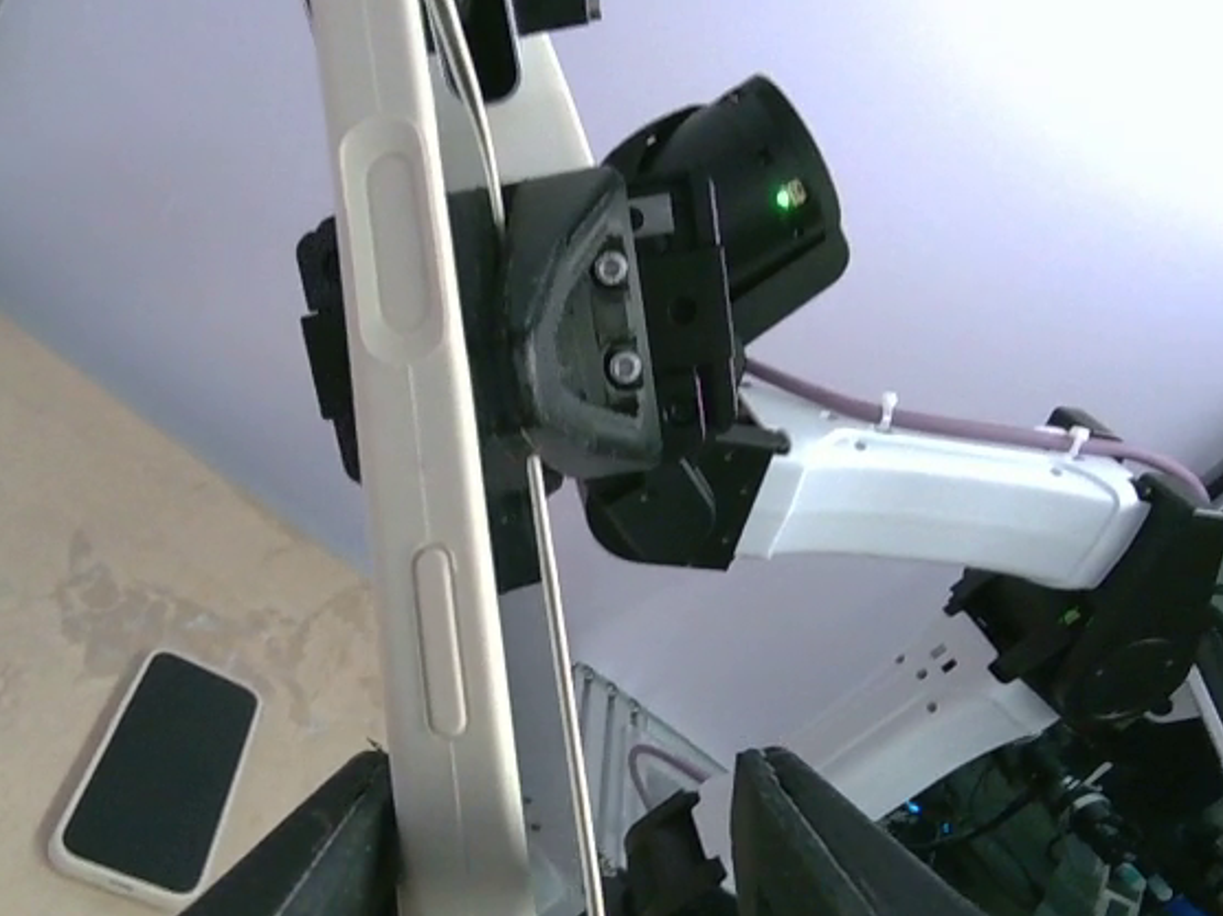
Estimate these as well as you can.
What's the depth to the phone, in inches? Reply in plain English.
17.1 in from the camera.
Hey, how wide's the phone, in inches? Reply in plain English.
It measures about 2.9 in.
